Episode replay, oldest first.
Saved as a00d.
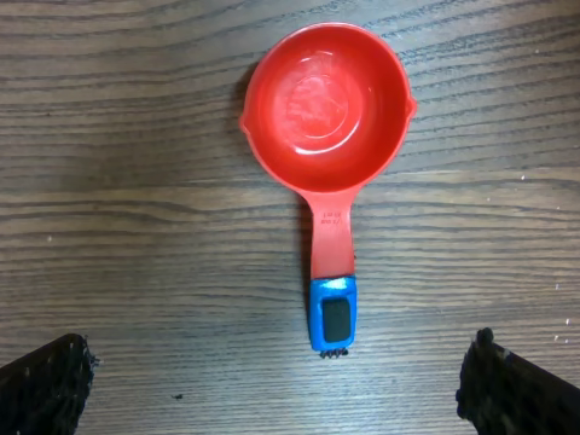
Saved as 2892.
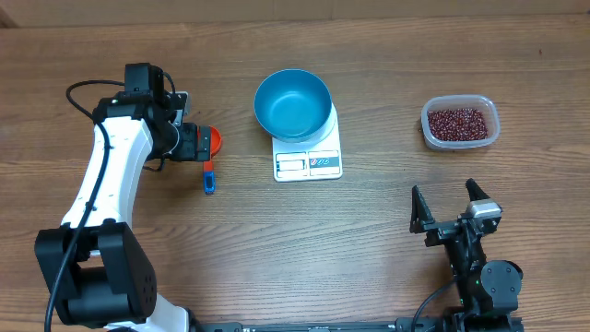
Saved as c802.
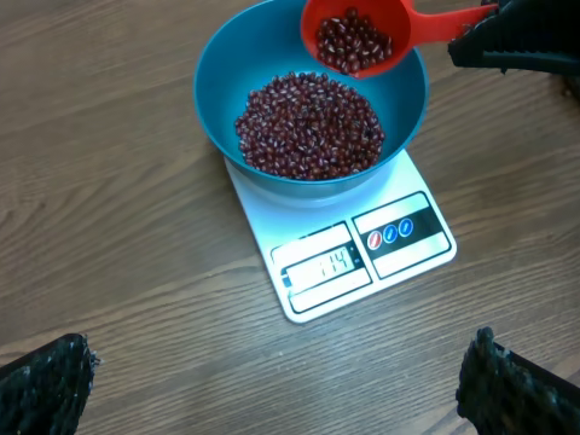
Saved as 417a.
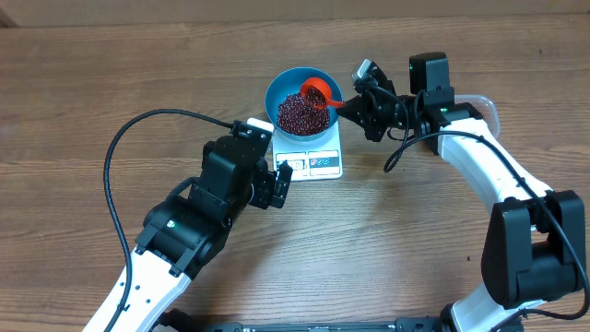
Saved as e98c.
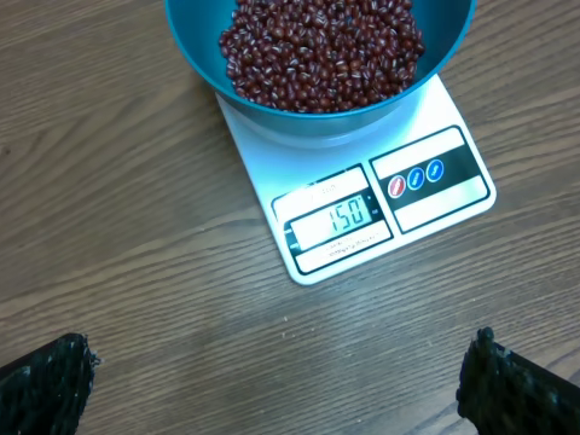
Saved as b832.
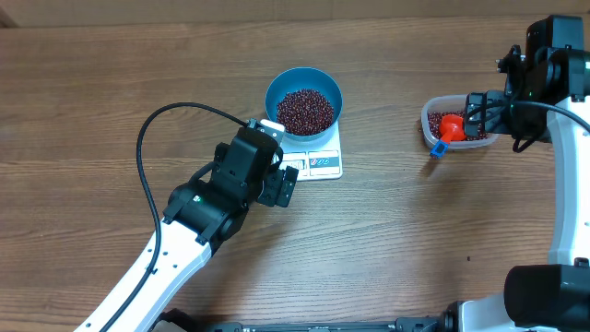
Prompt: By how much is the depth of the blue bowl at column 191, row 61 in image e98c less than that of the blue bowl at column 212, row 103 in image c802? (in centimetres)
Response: 10.3

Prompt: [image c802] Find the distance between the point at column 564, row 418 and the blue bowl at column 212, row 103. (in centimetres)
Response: 28.6

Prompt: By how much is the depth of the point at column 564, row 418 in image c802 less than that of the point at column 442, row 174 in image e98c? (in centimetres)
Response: 20.4

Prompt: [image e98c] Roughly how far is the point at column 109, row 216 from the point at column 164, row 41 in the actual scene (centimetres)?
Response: 15.3

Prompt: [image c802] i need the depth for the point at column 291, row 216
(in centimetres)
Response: 32.9

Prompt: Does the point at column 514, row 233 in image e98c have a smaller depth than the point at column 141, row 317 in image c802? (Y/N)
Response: Y

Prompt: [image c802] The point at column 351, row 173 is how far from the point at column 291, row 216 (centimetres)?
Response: 6.1

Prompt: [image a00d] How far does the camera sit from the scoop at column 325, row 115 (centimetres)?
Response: 17.6

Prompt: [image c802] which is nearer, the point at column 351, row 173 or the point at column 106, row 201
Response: point at column 351, row 173

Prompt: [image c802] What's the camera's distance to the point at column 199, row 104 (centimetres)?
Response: 27.6

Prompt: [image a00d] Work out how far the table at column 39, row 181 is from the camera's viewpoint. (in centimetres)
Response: 17.9

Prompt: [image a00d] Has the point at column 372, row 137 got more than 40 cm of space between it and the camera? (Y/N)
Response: N

